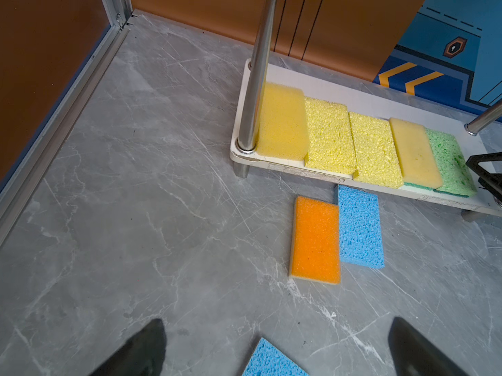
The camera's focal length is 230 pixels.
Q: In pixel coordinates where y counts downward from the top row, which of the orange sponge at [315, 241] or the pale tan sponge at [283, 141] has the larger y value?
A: the orange sponge
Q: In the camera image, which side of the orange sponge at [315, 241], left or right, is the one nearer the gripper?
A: left
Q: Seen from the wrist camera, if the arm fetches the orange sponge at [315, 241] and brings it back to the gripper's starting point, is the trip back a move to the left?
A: yes
